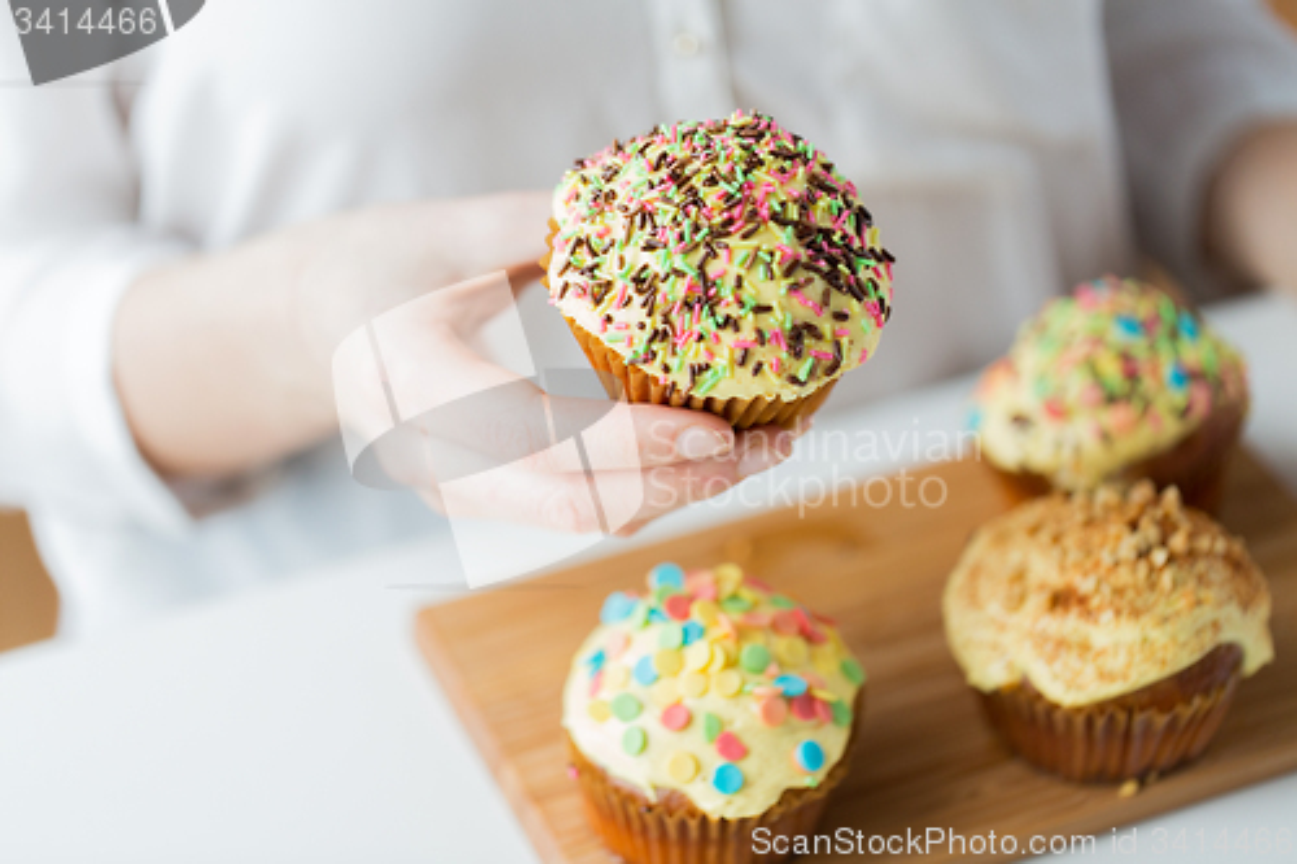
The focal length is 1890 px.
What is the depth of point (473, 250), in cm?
42.7
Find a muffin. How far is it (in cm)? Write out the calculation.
Position in the image: (719, 271)
Endpoints: (553, 216), (885, 323)
Apparent size = sqrt((885 - 553)**2 + (323 - 216)**2) = 349 px
True size ~ 7.1 cm
Distance from the camera = focal length * true size / apparent size = 1890 * 7.1 / 349 = 38.4 cm
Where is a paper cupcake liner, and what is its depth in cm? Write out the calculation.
Position in the image: (673, 395)
Endpoints: (543, 281), (792, 426)
Apparent size = sqrt((792 - 543)**2 + (426 - 281)**2) = 288 px
True size ~ 6.1 cm
Distance from the camera = focal length * true size / apparent size = 1890 * 6.1 / 288 = 40.0 cm
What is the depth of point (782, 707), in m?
0.411
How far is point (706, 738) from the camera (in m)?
0.408
